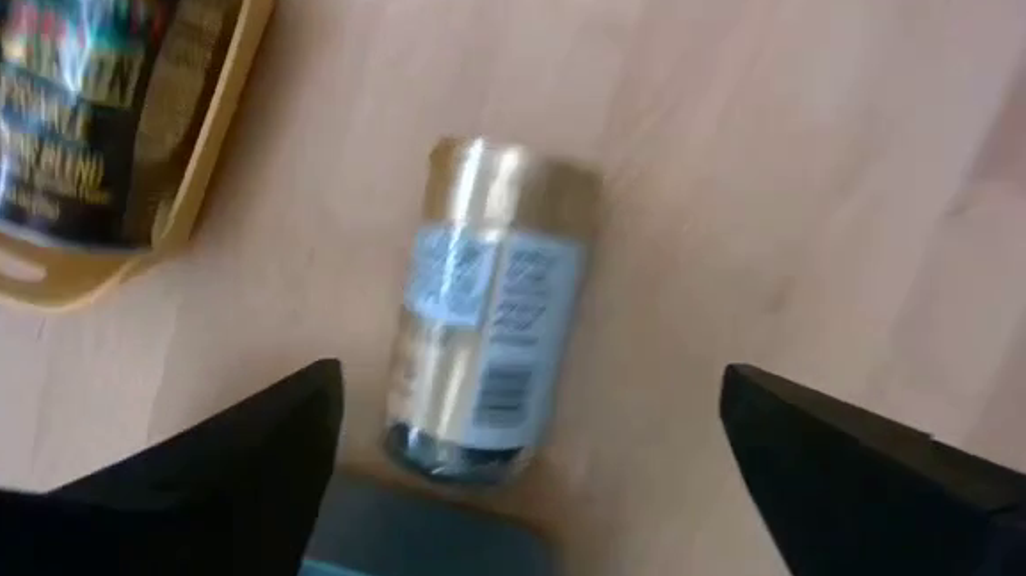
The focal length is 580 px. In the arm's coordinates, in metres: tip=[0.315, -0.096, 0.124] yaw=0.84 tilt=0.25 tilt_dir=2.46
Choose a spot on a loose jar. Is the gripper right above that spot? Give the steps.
Loose jar: pixel (479, 310)
Spot straight below the gripper: (501, 327)
Gap right in the image: about -0.007 m
Gap up in the image: about 0.006 m
Image right, in the arm's axes = (cos(yaw), sin(yaw)) = (cos(0.84), sin(0.84)) = (0.667, 0.745)
Image up, in the arm's axes = (-sin(yaw), cos(yaw)) = (-0.745, 0.667)
Move = gap right * image right + gap up * image up = -0.007 * (0.667, 0.745) + 0.006 * (-0.745, 0.667) = (-0.009, -0.001) m
New position = tip + move = (0.315, -0.096) + (-0.009, -0.001) = (0.306, -0.097) m
Distance to move = sqrt((-0.009)^2 + (-0.001)^2) = 0.009 m
Lined up (within 0.02 m)? 0.009 < 0.02, so yes
